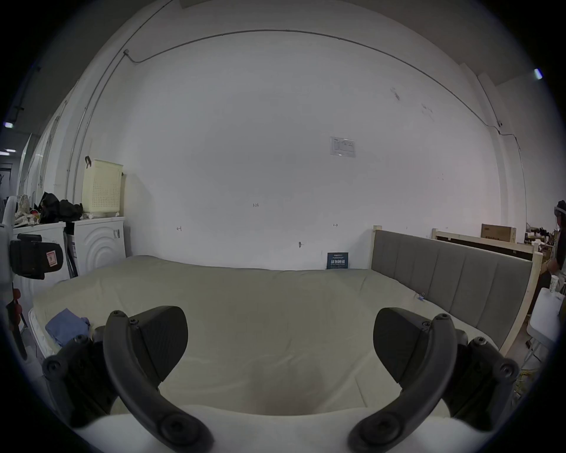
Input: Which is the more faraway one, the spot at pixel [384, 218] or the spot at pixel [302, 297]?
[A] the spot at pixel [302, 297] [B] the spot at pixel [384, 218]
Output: B
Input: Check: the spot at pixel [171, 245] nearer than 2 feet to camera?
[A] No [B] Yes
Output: A
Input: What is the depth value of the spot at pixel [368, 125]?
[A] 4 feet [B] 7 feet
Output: A
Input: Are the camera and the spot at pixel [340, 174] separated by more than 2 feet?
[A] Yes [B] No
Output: A
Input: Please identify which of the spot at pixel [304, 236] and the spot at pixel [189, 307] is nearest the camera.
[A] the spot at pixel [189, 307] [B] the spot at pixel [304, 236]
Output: A
